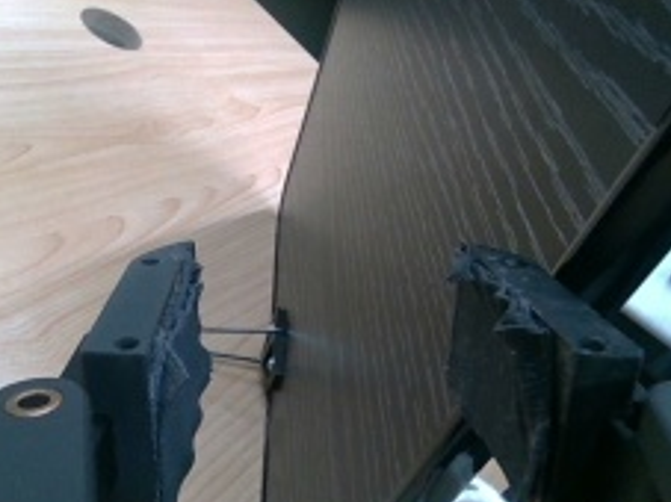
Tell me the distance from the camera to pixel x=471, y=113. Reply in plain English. The z-distance from the camera to pixel x=471, y=113 is 0.156 m.
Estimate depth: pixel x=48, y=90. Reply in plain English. The picture puts pixel x=48, y=90 at a depth of 0.386 m.
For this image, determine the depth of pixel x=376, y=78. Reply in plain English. Seen from the camera, pixel x=376, y=78 lies at a depth of 0.258 m.
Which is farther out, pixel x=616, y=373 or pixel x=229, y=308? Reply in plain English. Between pixel x=616, y=373 and pixel x=229, y=308, the more distant from the lens is pixel x=229, y=308.
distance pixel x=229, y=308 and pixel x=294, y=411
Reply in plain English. A string stretched from pixel x=229, y=308 to pixel x=294, y=411 would measure 0.102 m.
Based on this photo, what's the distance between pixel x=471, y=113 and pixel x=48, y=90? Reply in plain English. As the crow flies, pixel x=471, y=113 to pixel x=48, y=90 is 0.318 m.
